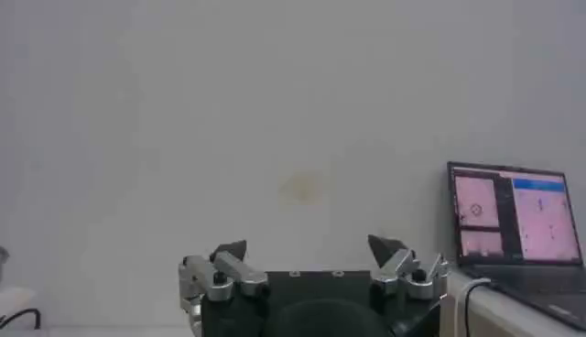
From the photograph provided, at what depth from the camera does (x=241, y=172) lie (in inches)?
26.19

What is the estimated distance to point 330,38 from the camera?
708 mm

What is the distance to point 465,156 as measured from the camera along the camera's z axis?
761 millimetres

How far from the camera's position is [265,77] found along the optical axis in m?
0.680

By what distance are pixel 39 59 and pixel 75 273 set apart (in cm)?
43.9

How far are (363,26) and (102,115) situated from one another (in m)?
0.619

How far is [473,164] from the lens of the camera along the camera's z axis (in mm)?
745

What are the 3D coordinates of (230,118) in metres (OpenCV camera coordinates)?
(-0.145, -0.122, 0.664)

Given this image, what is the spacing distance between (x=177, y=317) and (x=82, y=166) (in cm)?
36.9

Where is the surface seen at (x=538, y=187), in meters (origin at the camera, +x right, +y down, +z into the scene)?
(0.614, 0.032, 0.761)

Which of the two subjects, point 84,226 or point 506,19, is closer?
point 84,226

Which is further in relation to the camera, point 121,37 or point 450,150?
point 450,150

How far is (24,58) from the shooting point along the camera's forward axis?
0.604 meters

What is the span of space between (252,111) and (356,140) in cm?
25.0

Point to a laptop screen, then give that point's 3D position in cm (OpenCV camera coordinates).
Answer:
(513, 215), at (52.1, 9.9, 72.3)

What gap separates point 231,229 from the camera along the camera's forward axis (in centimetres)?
65.9

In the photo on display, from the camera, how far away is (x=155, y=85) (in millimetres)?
641

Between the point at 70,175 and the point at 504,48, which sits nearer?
the point at 70,175
